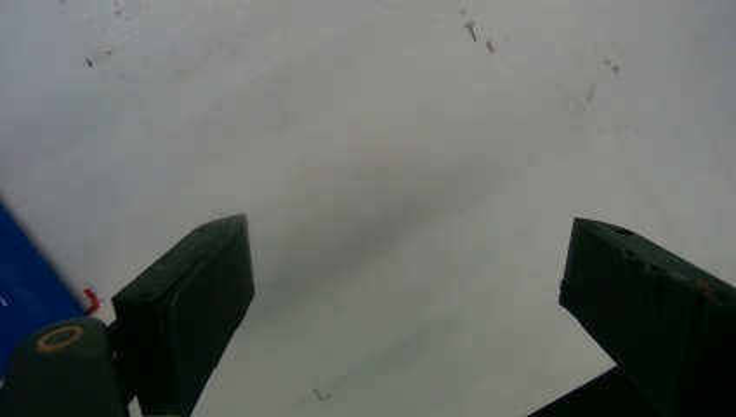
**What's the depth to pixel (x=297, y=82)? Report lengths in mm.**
145 millimetres, roughly.

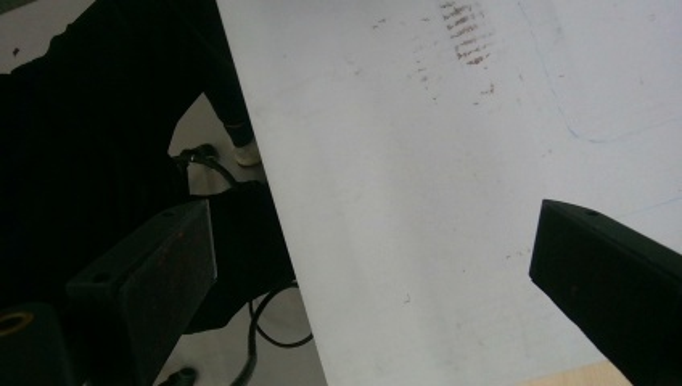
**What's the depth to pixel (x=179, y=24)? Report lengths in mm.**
546 millimetres, roughly.

